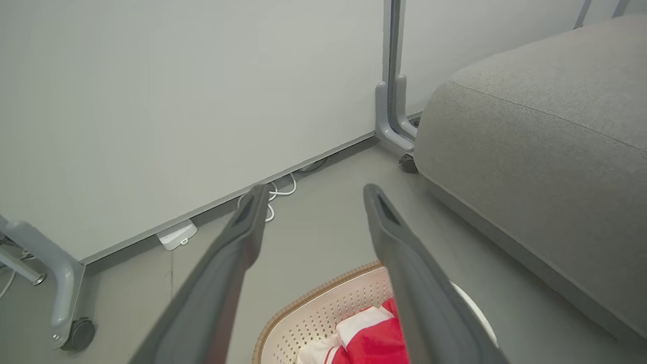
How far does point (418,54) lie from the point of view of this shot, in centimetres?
77.3 cm
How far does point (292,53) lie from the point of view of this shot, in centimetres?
58.4 cm
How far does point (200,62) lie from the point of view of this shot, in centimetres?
50.3 cm
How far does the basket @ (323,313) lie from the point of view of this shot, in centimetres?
41.1 cm
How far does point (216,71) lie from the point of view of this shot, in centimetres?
52.5 cm
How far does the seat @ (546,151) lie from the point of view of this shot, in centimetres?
34.6 cm
